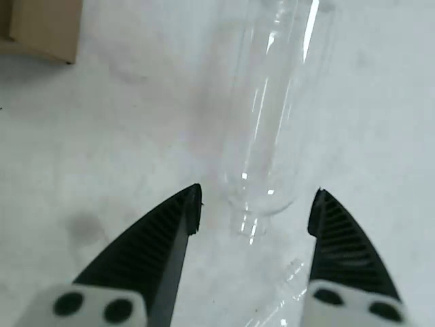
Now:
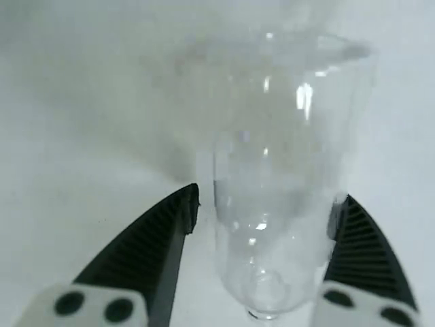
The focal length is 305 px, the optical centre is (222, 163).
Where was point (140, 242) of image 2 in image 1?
on the gripper
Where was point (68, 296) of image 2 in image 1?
on the gripper
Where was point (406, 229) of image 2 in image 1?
out of view
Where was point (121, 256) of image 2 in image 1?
on the gripper
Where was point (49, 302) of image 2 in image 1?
on the gripper
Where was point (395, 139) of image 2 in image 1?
out of view
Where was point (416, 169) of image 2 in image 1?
out of view
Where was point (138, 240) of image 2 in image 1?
on the gripper
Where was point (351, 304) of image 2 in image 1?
on the gripper
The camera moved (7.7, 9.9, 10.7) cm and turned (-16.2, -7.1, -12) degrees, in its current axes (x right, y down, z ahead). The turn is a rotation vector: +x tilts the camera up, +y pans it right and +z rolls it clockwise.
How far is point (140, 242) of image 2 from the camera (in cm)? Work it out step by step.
Match in image 1: it moves with the camera, so can't triangulate
Depth by eye ≈ 9.7 cm
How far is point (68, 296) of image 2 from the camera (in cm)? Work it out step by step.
Match in image 1: it moves with the camera, so can't triangulate
Depth by eye ≈ 7.5 cm
